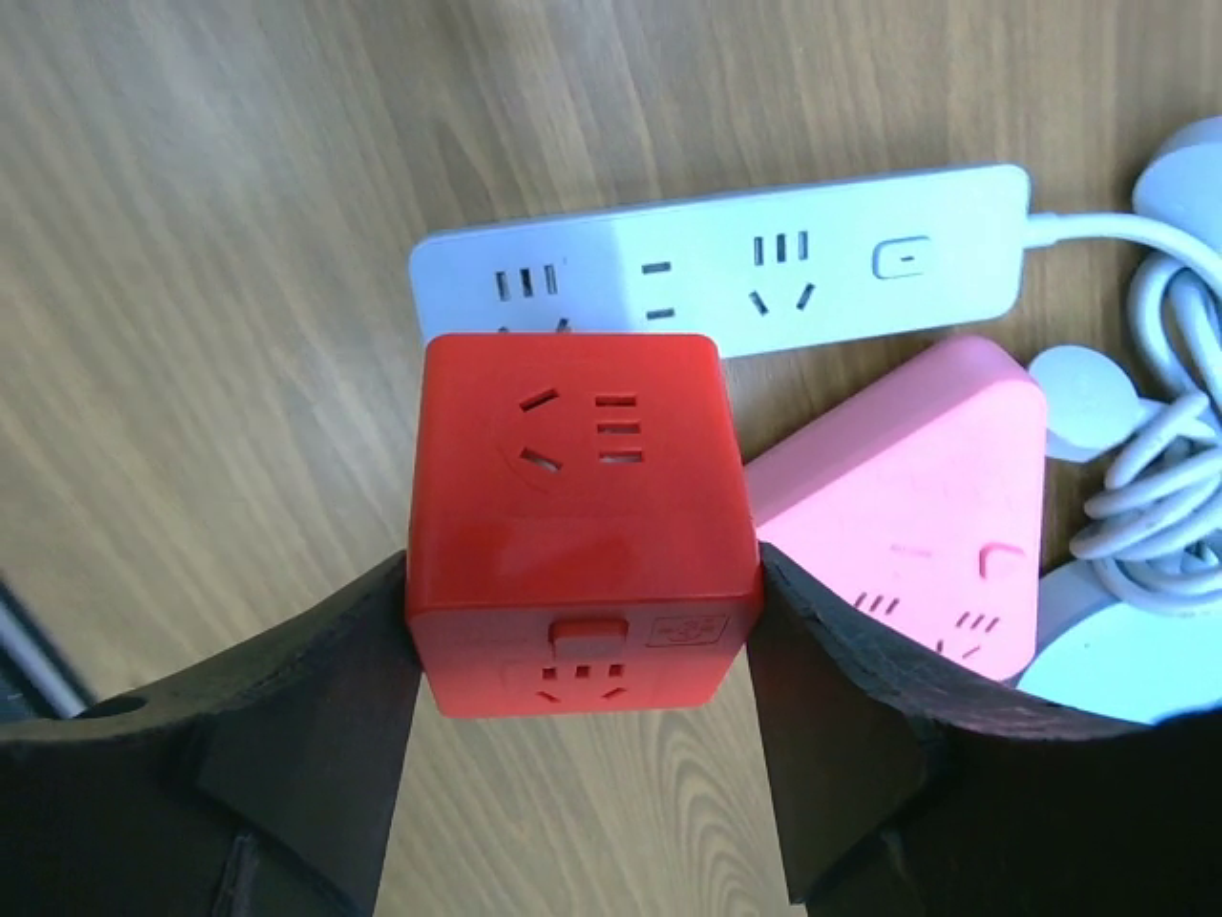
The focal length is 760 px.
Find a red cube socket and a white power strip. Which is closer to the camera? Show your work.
Red cube socket: at (583, 568), depth ≈ 12.1 cm
White power strip: at (778, 268), depth ≈ 20.8 cm
Comparison: 12.1 < 20.8
Closer: red cube socket
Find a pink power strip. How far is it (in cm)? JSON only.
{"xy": [905, 497], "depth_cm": 22.7}
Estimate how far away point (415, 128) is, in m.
0.205
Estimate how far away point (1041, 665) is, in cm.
27.8
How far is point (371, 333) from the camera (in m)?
0.225
